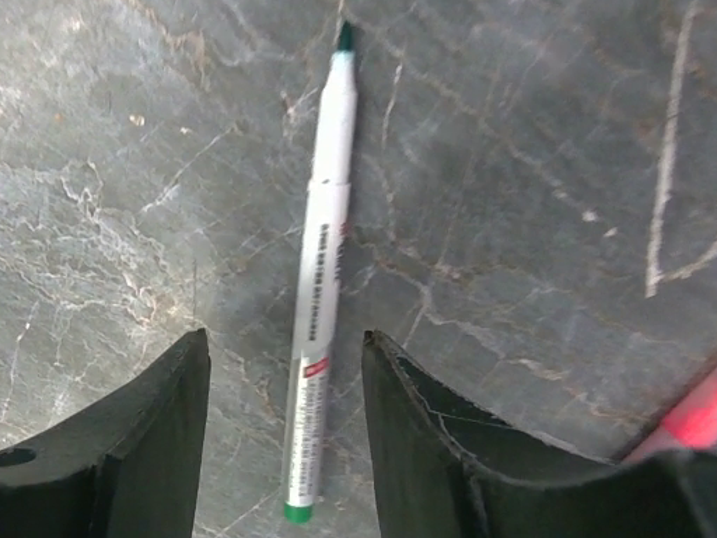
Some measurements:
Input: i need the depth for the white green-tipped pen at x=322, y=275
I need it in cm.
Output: It's roughly 14.9 cm from the lens.
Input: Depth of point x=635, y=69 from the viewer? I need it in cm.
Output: About 14.6 cm.
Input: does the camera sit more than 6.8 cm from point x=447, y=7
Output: Yes.
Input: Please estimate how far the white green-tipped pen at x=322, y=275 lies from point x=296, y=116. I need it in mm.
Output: About 39 mm, straight-line.
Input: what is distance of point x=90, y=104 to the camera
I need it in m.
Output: About 0.142 m.
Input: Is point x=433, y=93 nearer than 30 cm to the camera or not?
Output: Yes.
